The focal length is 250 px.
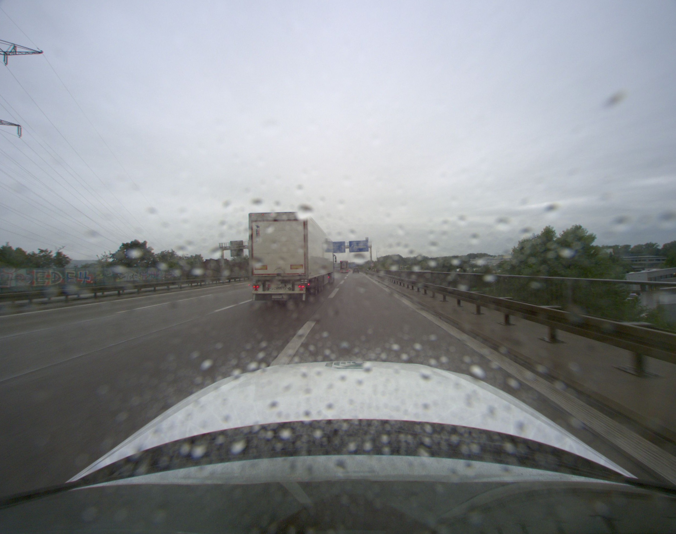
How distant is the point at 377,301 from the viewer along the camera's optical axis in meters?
11.1

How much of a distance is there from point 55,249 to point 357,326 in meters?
49.2

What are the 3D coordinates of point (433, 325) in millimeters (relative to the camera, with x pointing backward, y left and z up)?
(-6536, -2337, -1526)

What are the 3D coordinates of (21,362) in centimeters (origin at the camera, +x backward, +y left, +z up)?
(-452, 574, -170)

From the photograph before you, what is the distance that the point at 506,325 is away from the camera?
18.7 feet

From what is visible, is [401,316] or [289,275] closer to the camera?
[401,316]

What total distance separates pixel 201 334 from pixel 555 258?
113 ft

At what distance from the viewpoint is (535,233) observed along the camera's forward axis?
99.6ft

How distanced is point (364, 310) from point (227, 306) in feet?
17.4

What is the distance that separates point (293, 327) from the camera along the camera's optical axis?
262 inches

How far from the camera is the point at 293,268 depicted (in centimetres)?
993

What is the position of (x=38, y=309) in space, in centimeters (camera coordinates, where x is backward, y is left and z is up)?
(-1062, 1277, -181)

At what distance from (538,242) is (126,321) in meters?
37.7

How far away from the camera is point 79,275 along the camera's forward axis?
31.3m

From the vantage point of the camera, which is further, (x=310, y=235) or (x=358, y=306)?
(x=310, y=235)

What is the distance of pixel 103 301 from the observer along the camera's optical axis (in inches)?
520

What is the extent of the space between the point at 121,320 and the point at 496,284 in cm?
1191

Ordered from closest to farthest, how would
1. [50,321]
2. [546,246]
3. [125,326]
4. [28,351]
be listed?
[28,351]
[125,326]
[50,321]
[546,246]

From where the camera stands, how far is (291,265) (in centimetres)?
992

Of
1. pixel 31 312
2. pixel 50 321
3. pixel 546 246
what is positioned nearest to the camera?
pixel 50 321

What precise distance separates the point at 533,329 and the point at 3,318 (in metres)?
16.5

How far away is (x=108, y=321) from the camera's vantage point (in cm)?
792

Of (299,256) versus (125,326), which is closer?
(125,326)
